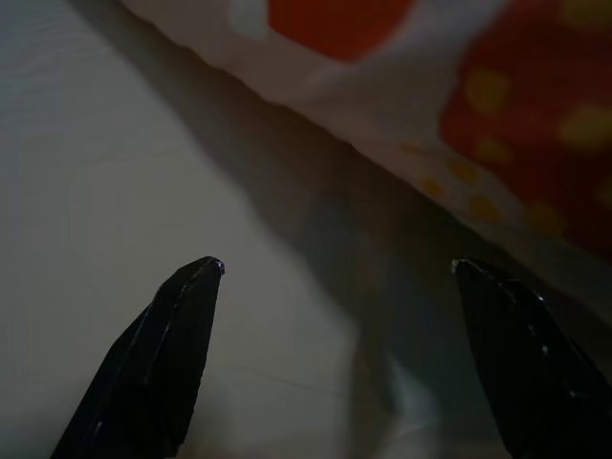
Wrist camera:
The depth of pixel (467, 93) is 9.2 centimetres.
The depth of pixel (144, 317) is 7.7 centimetres.
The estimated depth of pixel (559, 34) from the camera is 7.6 centimetres.
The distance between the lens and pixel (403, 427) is 13.0 centimetres.
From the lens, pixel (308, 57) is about 12.5 centimetres away.
